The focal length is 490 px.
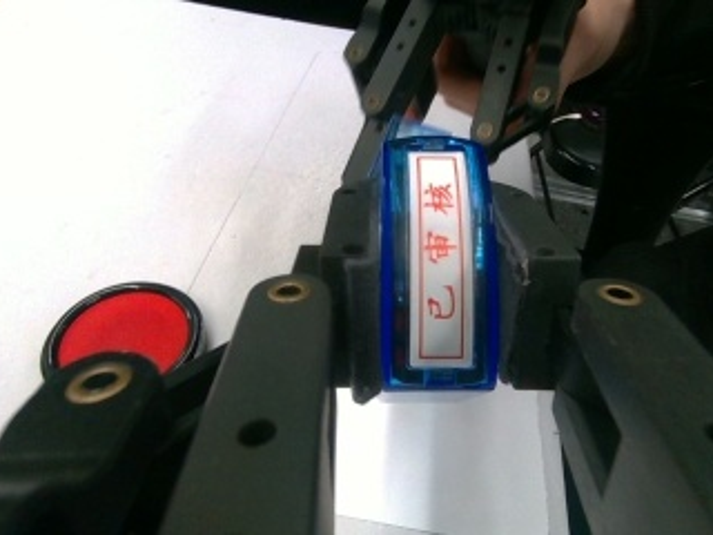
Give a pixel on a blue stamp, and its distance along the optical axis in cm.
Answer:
(440, 268), 9.7 cm

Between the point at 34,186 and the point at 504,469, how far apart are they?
0.32 meters

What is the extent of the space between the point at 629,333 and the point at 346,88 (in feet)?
1.29

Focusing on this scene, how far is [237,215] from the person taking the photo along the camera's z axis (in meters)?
0.31

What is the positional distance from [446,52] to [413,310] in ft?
0.56

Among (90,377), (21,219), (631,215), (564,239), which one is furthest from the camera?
(631,215)

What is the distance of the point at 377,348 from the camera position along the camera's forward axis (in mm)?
94

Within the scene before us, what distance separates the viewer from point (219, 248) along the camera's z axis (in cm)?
29.0

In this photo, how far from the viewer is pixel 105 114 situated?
0.37m

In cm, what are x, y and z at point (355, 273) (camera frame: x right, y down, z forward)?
(0.0, 0.1, 8.7)

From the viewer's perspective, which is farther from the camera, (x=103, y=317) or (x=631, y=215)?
(x=631, y=215)

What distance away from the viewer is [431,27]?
0.616 ft

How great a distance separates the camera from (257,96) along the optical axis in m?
0.40

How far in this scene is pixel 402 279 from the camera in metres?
0.10

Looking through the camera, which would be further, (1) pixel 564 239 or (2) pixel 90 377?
(1) pixel 564 239

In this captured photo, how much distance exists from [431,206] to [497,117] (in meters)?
0.08

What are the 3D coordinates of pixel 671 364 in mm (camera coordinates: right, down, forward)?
(42, 13, 61)

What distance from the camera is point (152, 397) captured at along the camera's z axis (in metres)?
0.06
